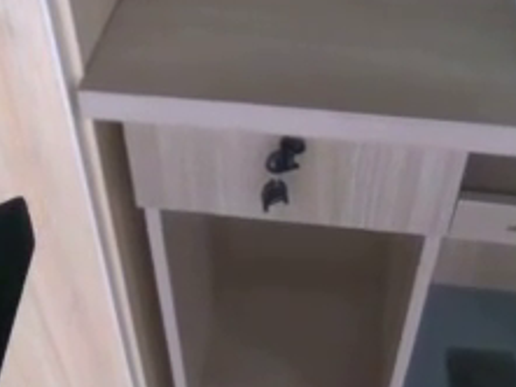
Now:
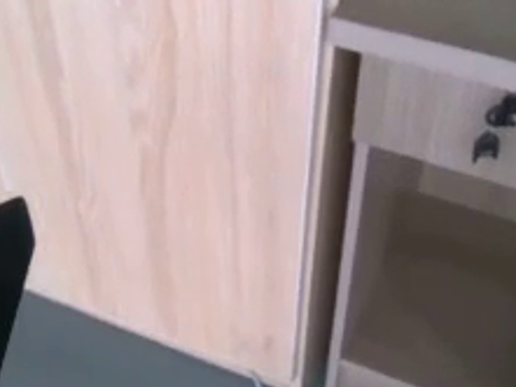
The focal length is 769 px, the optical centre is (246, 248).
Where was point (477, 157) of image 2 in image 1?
[268, 204]
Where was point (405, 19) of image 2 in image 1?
[158, 78]
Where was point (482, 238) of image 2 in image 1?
[309, 250]
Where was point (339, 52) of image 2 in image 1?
[99, 124]
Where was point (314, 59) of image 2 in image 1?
[72, 135]
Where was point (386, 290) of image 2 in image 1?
[225, 326]
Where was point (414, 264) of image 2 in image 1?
[248, 292]
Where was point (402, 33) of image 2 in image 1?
[158, 95]
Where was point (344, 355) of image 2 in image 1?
out of view
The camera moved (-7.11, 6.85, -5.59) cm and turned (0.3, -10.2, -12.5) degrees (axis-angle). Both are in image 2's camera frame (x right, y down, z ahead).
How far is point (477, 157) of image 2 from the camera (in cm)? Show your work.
Same point in image 1: (268, 204)
Lens distortion: small
Without the rotation = (268, 204) rotated by (-0.3, 10.2, 12.5) degrees = (415, 228)
Disparity in y = 228 − 157 = 71 px
Pixels from centre = 228 − 248 = -20 px
Depth = (focal length × move down − pixels from centre × move ahead) / disparity = (769 × 6.85 − (-20) × (-5.59)) / 71 = (5267.65 − 111.8) / 71 = 5155.85 / 71 = 72.6 cm
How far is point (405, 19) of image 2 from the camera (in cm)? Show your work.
Same point in image 1: (158, 78)
Lens distortion: small
Without the rotation = (158, 78) rotated by (-0.3, 10.2, 12.5) degrees = (333, 82)
Disparity in x = 333 − 405 = -72 px
Pixels from centre = 333 − 246 = 87 px
Depth = (focal length × move right − pixels from centre × move ahead) / disparity = (769 × (-7.11) − 87 × (-5.59)) / (-72) = (-5467.59 − (-486.33)) / (-72) = -4981.26 / (-72) = 69.2 cm
